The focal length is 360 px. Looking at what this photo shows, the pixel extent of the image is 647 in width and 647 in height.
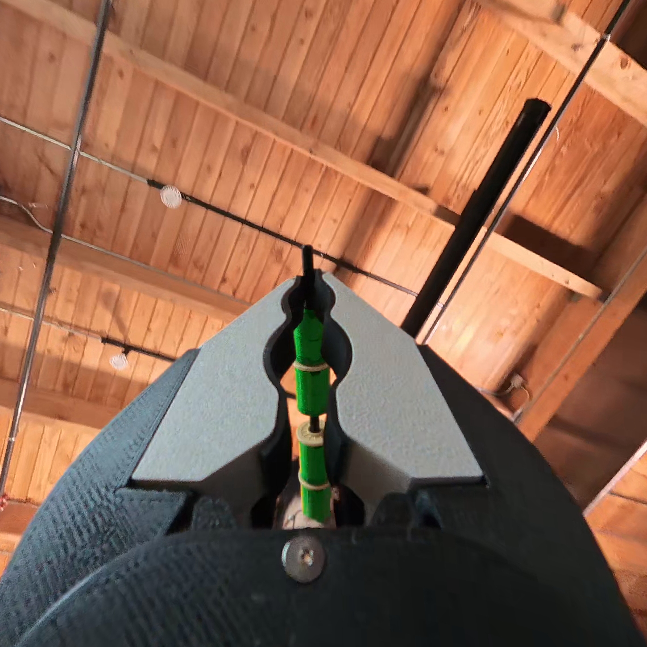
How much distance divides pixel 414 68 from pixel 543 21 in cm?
75.2

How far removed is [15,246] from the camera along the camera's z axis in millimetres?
2087

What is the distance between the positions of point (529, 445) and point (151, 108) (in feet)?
8.904

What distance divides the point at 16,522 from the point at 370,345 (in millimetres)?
4387

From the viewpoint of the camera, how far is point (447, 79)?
234.8 cm

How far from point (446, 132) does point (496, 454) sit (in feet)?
9.521

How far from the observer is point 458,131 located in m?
2.497

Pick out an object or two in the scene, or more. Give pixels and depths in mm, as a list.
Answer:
- green bamboo stalk (311, 389): 147 mm

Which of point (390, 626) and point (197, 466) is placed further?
point (197, 466)

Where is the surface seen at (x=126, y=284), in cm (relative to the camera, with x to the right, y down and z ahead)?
(-128.0, -26.7, 227.2)

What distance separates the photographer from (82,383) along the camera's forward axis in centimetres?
282.5

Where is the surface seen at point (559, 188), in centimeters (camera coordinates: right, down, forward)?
(182.4, -105.7, 280.4)

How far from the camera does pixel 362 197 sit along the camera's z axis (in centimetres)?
257.9

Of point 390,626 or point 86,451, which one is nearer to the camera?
point 390,626

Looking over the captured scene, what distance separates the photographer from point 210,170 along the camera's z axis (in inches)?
91.91

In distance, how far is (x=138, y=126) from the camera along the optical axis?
2.160m

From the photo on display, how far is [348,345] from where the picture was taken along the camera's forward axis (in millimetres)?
96
